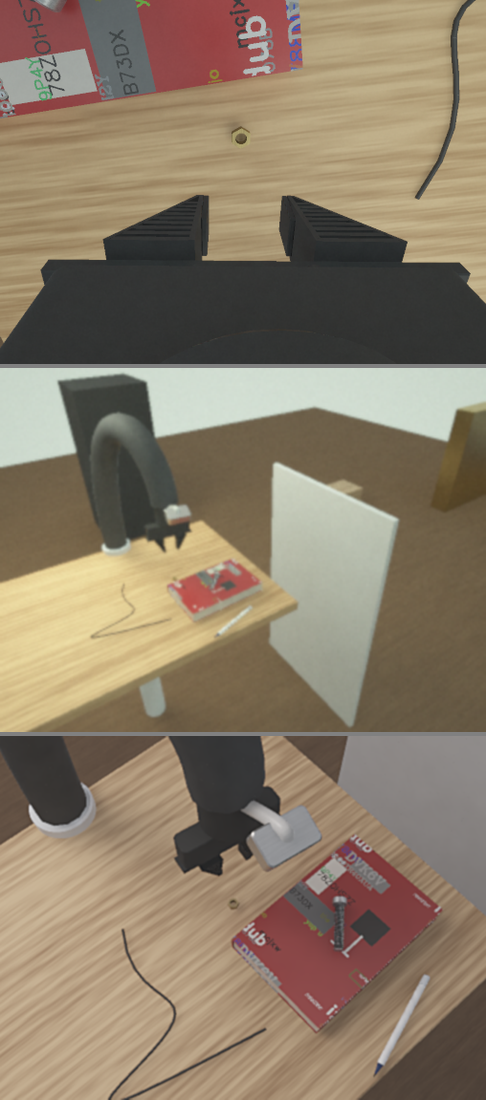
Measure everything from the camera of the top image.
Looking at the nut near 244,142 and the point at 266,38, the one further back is the nut near 244,142.
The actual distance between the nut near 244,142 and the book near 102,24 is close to 0.115 m.
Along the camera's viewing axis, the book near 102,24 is 0.178 m out.
